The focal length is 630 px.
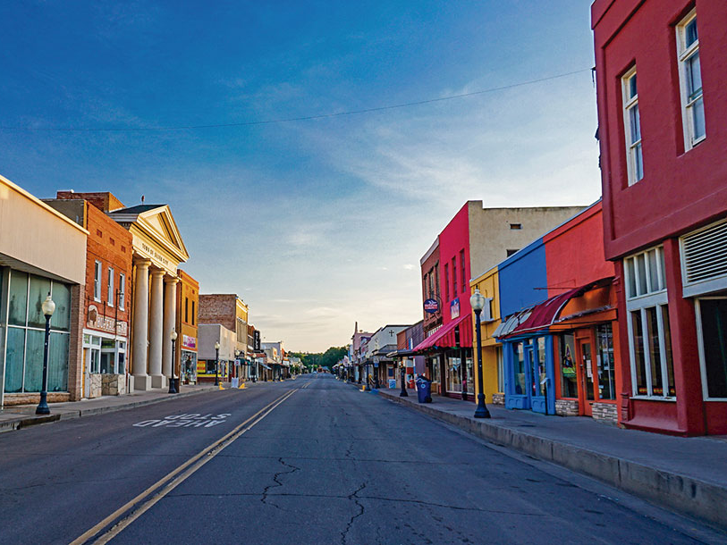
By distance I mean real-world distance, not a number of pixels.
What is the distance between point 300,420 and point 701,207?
42.2ft

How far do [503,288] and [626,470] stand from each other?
15348 millimetres

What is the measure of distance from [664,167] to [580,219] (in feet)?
15.4

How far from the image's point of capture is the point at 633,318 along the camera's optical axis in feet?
45.5

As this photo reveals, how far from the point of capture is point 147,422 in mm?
18536

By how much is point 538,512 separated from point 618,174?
968cm

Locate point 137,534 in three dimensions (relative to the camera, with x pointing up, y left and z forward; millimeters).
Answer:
(-2397, 2065, 5799)

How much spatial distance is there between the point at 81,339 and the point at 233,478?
22136mm

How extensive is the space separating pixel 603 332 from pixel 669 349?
388 cm

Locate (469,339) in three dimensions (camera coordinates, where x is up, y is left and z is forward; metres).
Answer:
(-2.96, -4.73, 28.20)

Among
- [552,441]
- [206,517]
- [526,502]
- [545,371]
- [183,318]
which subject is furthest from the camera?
[183,318]

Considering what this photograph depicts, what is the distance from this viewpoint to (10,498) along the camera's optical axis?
7523 millimetres

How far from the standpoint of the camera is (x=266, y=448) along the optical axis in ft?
40.0

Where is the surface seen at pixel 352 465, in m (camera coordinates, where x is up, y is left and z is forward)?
(-3.18, 0.18, 10.47)

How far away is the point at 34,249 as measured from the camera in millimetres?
23400

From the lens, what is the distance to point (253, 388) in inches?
2237

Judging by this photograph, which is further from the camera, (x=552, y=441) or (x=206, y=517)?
(x=552, y=441)

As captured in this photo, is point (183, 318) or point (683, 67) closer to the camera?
point (683, 67)

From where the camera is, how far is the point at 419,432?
16.7 metres

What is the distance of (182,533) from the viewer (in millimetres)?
5845

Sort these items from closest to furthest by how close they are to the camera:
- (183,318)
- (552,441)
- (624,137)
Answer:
(552,441) < (624,137) < (183,318)

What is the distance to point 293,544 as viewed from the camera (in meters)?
5.59
